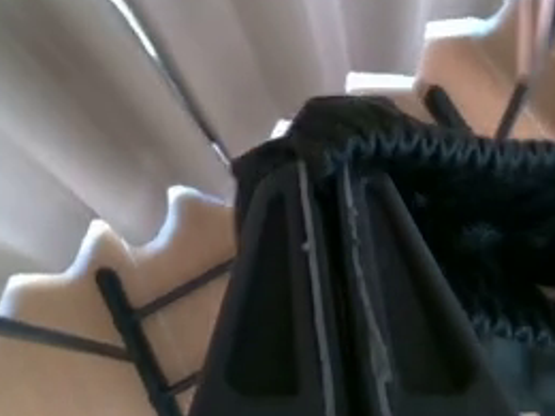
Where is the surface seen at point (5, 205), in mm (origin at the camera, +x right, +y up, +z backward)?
(-452, 4, -1146)

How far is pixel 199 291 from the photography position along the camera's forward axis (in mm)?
1402

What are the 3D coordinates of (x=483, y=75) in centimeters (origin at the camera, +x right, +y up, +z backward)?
(42.7, 27.5, -144.8)

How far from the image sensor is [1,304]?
4.820ft

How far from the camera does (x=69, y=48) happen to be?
2.939 feet

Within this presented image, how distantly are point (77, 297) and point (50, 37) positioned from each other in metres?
0.720

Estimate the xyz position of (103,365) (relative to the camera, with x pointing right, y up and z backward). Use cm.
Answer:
(-35.1, -31.8, -139.1)

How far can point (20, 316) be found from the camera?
1453 millimetres

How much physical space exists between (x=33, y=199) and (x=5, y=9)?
0.469m

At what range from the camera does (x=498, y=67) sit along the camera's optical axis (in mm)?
1448

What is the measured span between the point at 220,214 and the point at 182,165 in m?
0.156

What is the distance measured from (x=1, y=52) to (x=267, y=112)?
59.8cm

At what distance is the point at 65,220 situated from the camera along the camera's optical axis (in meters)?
1.317

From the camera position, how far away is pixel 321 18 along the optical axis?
3.628ft

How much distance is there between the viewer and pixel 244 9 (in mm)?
1036

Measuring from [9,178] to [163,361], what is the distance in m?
0.493

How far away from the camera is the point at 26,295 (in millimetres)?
1464

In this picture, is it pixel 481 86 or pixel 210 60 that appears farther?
pixel 481 86

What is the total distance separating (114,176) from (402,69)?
611 mm
